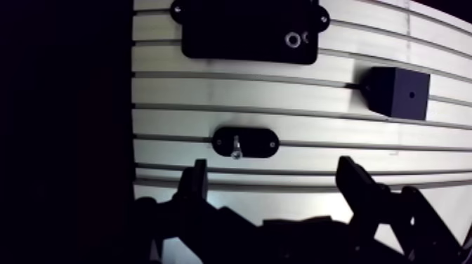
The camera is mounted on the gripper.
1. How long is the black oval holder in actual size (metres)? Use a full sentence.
Measured along its longest side, the black oval holder is about 0.106 m.
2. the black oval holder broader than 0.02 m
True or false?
true
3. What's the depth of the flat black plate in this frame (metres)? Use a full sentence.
As far as I can tell, the flat black plate is 0.375 m from the camera.
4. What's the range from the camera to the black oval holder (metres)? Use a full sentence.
The z-distance from the camera to the black oval holder is 0.407 m.
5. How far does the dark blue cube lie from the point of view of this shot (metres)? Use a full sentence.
The range from the camera to the dark blue cube is 0.329 m.
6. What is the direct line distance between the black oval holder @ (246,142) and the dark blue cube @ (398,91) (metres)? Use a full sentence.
Measured point to point, the black oval holder and the dark blue cube are 0.244 m apart.
